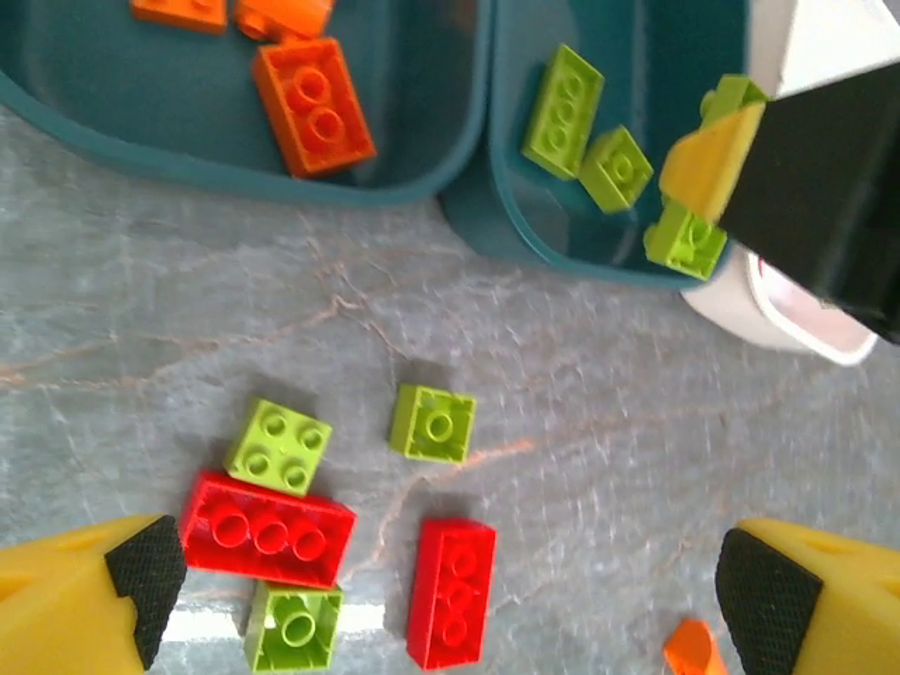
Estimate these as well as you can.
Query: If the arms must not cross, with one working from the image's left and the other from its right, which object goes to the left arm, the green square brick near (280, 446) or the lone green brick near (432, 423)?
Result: The green square brick.
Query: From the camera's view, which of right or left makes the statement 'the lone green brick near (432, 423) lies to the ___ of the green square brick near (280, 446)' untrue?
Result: Left.
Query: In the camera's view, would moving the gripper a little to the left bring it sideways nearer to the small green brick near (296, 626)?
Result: Yes.
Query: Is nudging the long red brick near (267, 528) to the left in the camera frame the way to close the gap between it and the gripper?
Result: No.
